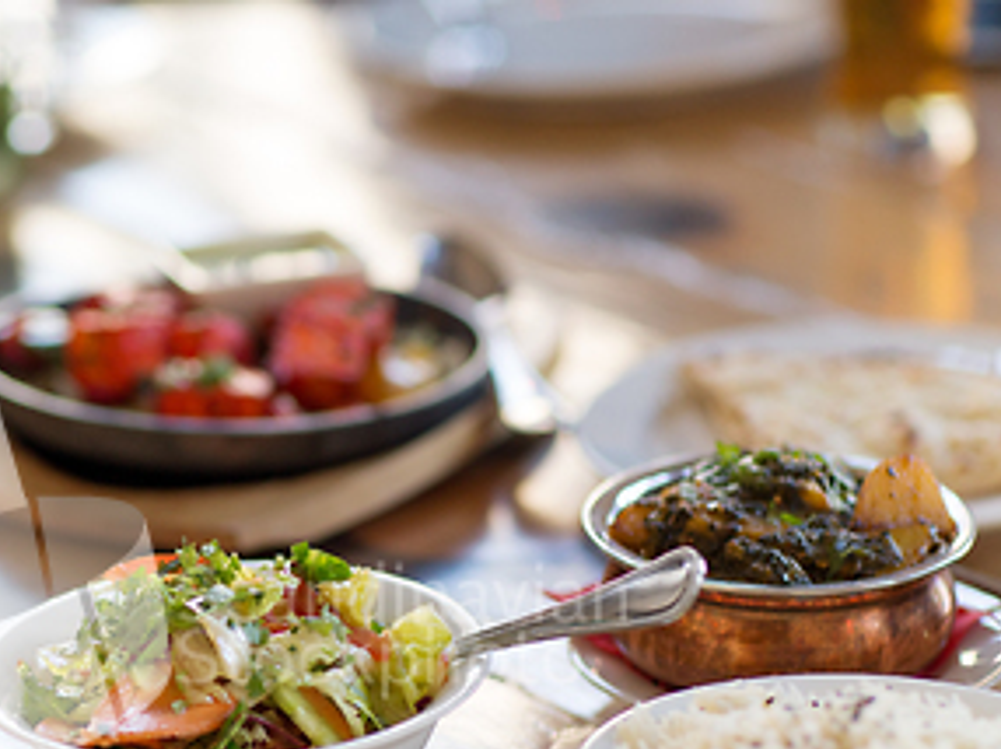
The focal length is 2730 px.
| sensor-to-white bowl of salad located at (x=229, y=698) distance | 79.2 cm |
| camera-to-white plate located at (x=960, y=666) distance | 86.7 cm |
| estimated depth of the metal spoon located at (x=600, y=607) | 82.2 cm |
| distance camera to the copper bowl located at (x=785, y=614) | 83.3 cm |
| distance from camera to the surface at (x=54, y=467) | 110.8 cm |
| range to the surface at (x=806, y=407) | 104.0 cm |
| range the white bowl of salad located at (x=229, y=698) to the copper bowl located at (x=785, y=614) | 17.7 cm |
